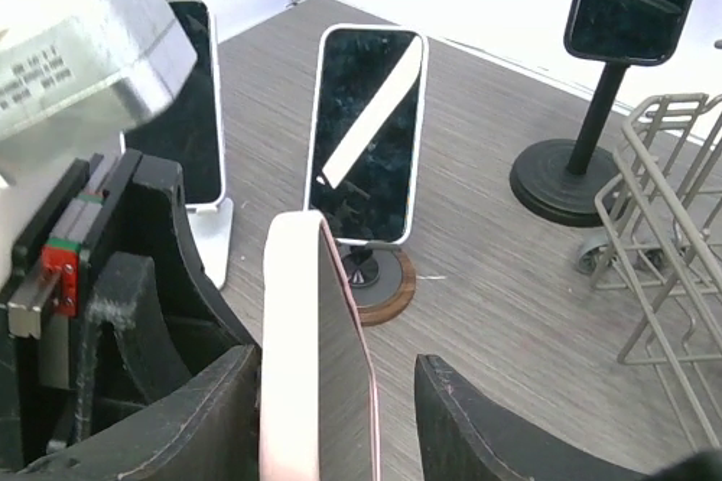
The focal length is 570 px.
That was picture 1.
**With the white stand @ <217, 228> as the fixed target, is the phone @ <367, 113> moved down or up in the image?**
down

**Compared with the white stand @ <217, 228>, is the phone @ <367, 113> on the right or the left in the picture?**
right

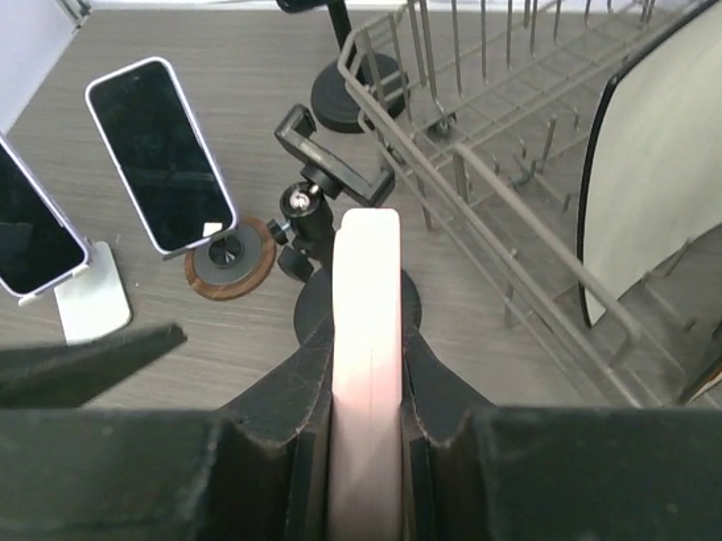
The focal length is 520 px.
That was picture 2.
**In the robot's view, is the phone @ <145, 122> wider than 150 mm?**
nope

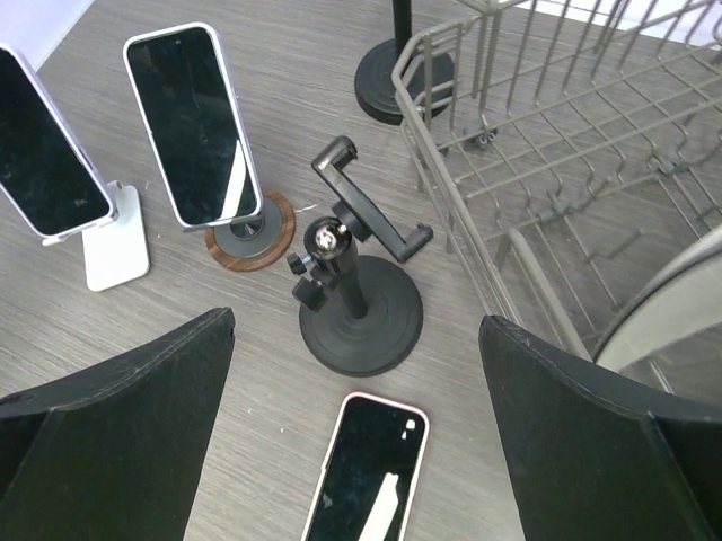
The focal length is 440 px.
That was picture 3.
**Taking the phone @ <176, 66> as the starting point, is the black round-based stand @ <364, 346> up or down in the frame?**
down

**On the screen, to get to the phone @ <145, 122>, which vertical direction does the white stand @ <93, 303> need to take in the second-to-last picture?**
up

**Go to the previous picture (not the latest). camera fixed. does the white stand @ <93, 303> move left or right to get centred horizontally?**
right

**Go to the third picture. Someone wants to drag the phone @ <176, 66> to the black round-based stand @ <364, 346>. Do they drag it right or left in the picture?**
right

